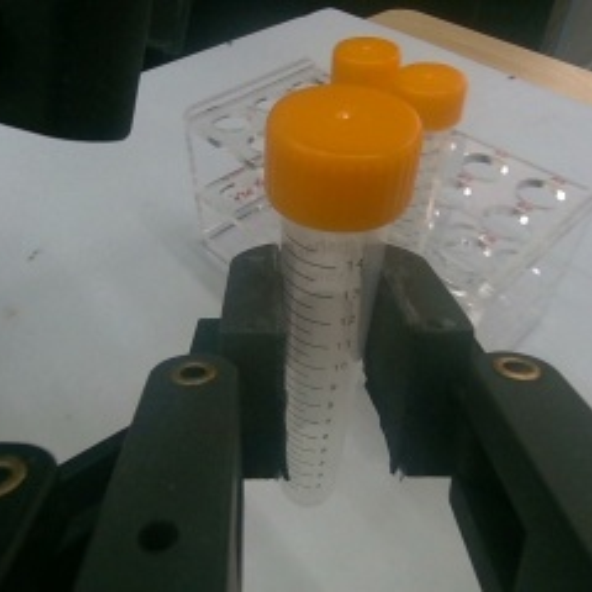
Camera-wise, the orange cap at (341, 134) or the orange-capped tube at (368, 55), which is closer? Answer: the orange cap
Is the width of the orange cap at (341, 134) above 1.3 inches? Answer: no
